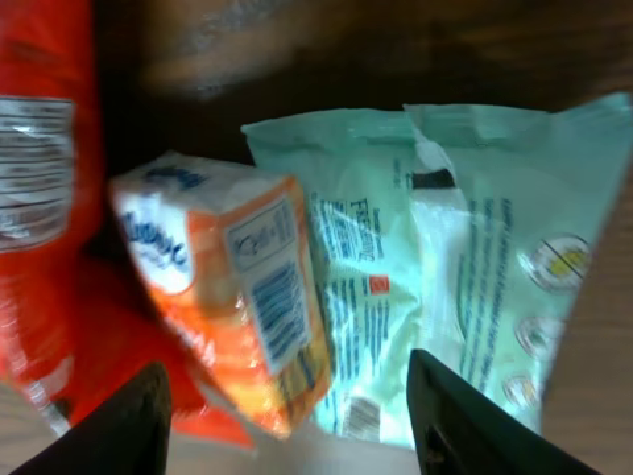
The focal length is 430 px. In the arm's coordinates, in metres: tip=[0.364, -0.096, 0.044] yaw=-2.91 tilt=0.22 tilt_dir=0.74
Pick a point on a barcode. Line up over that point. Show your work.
Barcode: at (363, 422)
Where the gripper would land: (288, 347)
Error right in the image ≈ 0.023 m
Error up in the image ≈ -0.047 m
Image right, in the arm's axes = (cos(yaw), sin(yaw)) = (cos(-2.91), sin(-2.91)) = (-0.973, -0.230)
Image up, in the arm's axes = (-sin(yaw), cos(yaw)) = (0.230, -0.973)
Move = error right * image right + error up * image up = 0.023 * (-0.973, -0.230) + (-0.047) * (0.230, -0.973) = (-0.033, 0.040) m
Goal = tip + move = (0.364, -0.096) + (-0.033, 0.040) = (0.331, -0.056) m
Distance to move = sqrt((-0.033)^2 + 0.040^2) = 0.052 m
Lined up before moving (within 0.02 m)? 0.052 >= 0.02, so no
